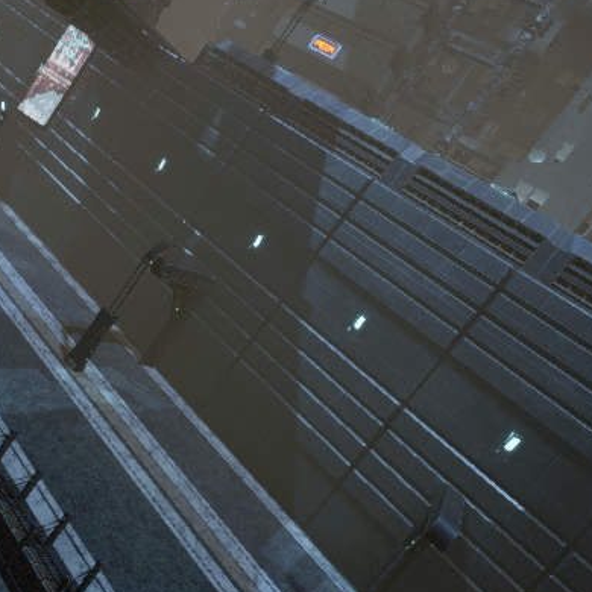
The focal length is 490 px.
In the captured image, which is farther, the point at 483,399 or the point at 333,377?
the point at 333,377

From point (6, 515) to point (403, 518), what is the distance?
40.3 ft

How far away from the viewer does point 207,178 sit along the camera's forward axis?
21668 mm

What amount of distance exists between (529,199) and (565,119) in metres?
4.93

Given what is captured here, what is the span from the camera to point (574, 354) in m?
15.8

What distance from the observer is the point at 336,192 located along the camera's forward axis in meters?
19.2

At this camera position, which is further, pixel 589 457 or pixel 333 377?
pixel 333 377

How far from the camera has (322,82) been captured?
3109 centimetres

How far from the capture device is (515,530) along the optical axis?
15875mm

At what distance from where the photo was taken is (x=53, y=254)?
24.5 m

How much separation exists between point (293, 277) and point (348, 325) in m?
2.96

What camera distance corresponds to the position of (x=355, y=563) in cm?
1756

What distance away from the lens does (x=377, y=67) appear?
96.8 feet

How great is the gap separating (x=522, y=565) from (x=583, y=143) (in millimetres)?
22589

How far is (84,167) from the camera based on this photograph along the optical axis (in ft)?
79.4

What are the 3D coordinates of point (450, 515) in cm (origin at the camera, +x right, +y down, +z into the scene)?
(411, 591, 1392)

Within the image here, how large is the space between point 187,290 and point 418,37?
72.2 ft

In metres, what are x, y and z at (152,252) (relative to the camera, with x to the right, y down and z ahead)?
(-5.02, -1.54, 16.41)

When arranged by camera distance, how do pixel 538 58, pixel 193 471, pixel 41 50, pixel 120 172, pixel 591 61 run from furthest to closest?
pixel 591 61 > pixel 538 58 > pixel 41 50 > pixel 120 172 > pixel 193 471

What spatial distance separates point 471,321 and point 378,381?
12.7 feet

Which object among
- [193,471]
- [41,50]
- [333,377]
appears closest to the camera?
[193,471]

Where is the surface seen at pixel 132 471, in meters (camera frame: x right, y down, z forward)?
(-4.96, 5.23, 14.54)

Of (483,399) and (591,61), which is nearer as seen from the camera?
(483,399)
